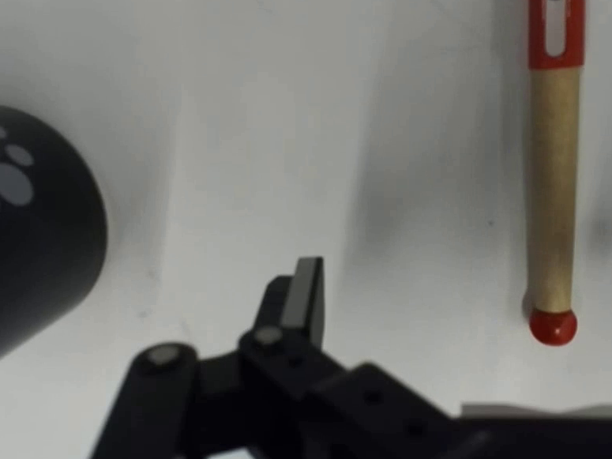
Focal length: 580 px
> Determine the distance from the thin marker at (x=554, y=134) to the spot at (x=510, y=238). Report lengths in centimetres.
Roughly 3.8 centimetres.
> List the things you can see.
A rounded black object with grey spots, a tan pen-like stick with red ends, part of a black gripper, and a white surface.
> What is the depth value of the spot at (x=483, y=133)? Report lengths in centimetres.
Roughly 17.7 centimetres.
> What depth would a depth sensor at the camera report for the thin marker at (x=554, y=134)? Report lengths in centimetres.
Roughly 16.3 centimetres.
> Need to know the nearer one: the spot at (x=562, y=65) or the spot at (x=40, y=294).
The spot at (x=562, y=65).
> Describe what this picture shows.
A black gripper reaches over a white surface, with a rounded black object marked with grey spots on the left and a tan pen-like stick with red ends on the right.
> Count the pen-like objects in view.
Just one.
